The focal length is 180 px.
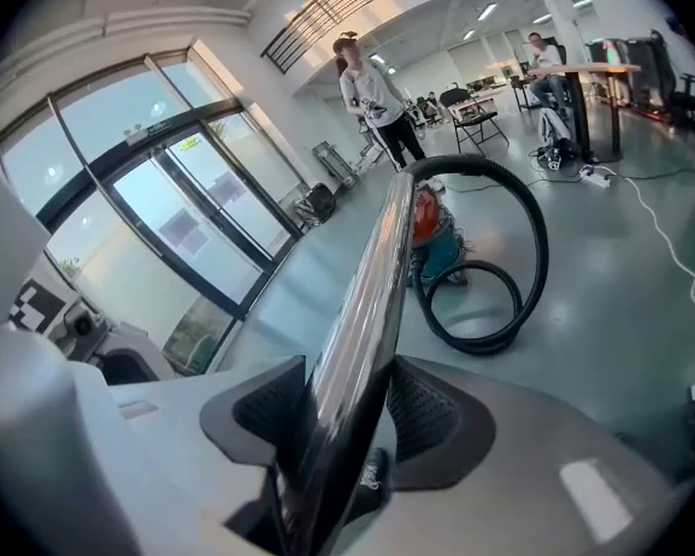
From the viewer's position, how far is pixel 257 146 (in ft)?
8.329

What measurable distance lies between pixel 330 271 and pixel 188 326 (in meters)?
1.856

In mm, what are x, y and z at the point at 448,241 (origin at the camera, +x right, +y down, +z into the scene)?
(480, -170, 784)

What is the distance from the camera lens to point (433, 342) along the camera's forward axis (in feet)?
2.554

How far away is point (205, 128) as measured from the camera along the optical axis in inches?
69.59

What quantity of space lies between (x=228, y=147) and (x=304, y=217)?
1.702m

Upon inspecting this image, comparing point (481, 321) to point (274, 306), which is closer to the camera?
point (481, 321)

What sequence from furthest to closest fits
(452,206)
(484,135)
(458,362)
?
(484,135)
(452,206)
(458,362)

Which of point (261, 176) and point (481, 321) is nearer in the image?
point (481, 321)

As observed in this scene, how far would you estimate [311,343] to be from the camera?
1.243m

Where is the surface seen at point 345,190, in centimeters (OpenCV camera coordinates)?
(-5.3, -185.7, 361.7)

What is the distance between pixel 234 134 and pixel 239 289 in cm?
255.6

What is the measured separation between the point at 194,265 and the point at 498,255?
2.885 m

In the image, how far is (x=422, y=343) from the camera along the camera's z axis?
808mm

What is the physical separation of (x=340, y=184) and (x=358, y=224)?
6.706 feet

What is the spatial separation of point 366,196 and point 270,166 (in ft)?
5.929

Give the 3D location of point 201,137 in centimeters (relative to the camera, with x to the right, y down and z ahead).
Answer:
(-216.6, -203.0, 179.8)

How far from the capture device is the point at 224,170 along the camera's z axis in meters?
2.130

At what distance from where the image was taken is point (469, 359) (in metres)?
0.639

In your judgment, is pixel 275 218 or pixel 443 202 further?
pixel 275 218

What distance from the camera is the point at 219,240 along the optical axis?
83.07 inches

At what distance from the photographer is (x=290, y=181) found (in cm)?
308.0

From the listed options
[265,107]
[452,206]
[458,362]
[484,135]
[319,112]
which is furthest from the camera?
[319,112]
